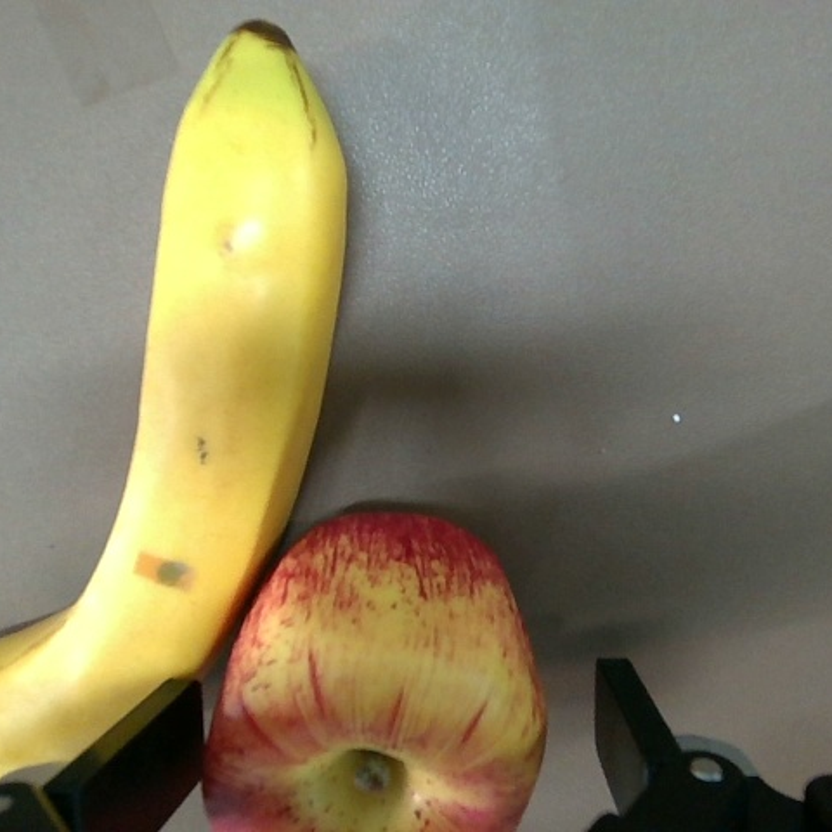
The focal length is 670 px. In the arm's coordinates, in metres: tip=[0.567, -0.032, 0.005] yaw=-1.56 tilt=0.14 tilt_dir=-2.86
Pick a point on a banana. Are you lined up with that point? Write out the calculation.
Banana: pixel (222, 416)
Where the gripper would land: (401, 677)
Error right in the picture ≈ -0.032 m
Error up in the picture ≈ 0.070 m
Picture right, in the arm's axes = (cos(yaw), sin(yaw)) = (cos(-1.56), sin(-1.56)) = (0.011, -1.000)
Picture up, in the arm's axes = (-sin(yaw), cos(yaw)) = (1.000, 0.011)
Move = error right * picture right + error up * picture up = -0.032 * (0.011, -1.000) + 0.070 * (1.000, 0.011) = (0.070, 0.033) m
Target = tip + move = (0.567, -0.032) + (0.070, 0.033) = (0.637, 0.001) m
Distance to move = sqrt(0.070^2 + 0.033^2) = 0.077 m
Lined up (within 0.02 m)? 0.077 >= 0.02, so no
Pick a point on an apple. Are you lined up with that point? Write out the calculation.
Apple: pixel (378, 685)
Where the gripper would land: (401, 677)
Error right in the picture ≈ -0.002 m
Error up in the picture ≈ 0.029 m
Picture right, in the arm's axes = (cos(yaw), sin(yaw)) = (cos(-1.56), sin(-1.56)) = (0.011, -1.000)
Picture up, in the arm's axes = (-sin(yaw), cos(yaw)) = (1.000, 0.011)
Move = error right * picture right + error up * picture up = -0.002 * (0.011, -1.000) + 0.029 * (1.000, 0.011) = (0.029, 0.002) m
Target = tip + move = (0.567, -0.032) + (0.029, 0.002) = (0.596, -0.030) m
Distance to move = sqrt(0.029^2 + 0.002^2) = 0.029 m
Lined up (within 0.02 m)? 0.029 >= 0.02, so no
